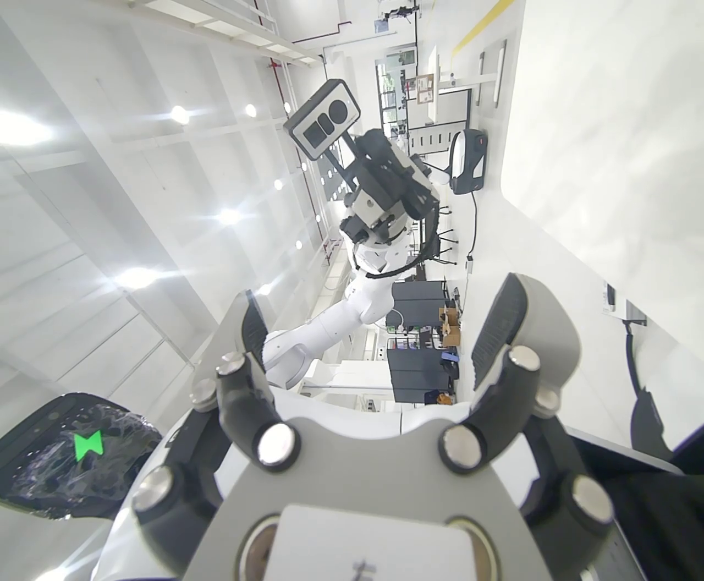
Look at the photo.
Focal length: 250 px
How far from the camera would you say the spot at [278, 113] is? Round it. 654 cm
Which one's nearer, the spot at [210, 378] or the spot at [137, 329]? the spot at [210, 378]
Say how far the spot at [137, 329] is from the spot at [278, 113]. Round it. 591 cm
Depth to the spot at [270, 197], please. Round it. 625 cm
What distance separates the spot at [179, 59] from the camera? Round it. 437 cm
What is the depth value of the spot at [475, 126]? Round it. 289 cm
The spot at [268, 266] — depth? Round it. 614 cm
